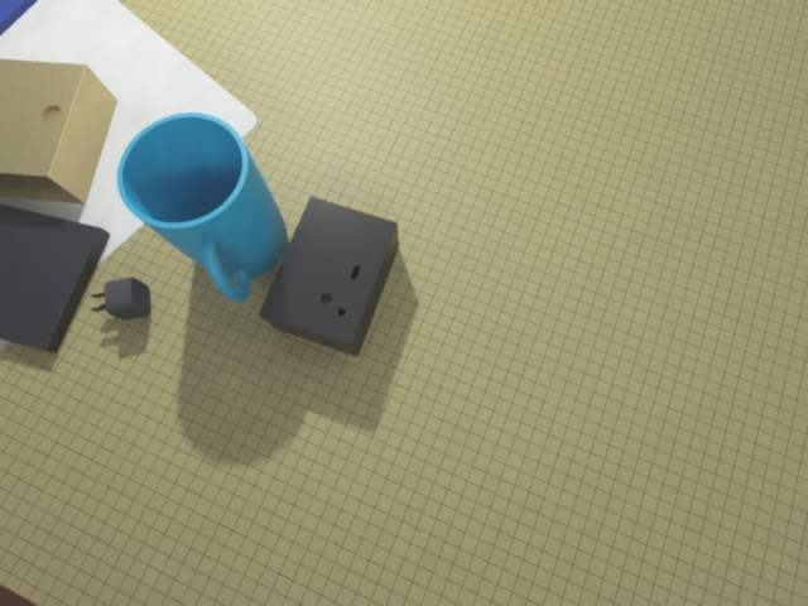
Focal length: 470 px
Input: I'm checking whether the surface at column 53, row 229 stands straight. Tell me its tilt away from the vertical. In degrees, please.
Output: 90
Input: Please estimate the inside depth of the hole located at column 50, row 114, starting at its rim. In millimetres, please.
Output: 3
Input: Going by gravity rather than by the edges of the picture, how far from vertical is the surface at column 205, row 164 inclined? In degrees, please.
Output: 1
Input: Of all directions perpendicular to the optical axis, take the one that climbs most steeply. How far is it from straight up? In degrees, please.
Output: 74
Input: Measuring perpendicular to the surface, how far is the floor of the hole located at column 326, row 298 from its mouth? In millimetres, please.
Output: 6
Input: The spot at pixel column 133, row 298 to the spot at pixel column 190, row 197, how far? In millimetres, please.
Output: 101
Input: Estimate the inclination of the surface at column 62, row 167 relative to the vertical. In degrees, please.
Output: 0
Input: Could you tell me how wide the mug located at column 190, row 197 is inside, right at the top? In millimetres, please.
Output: 86
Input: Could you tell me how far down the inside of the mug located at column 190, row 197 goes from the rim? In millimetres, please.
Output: 123
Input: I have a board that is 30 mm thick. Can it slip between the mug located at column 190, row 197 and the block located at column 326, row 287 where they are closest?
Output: no
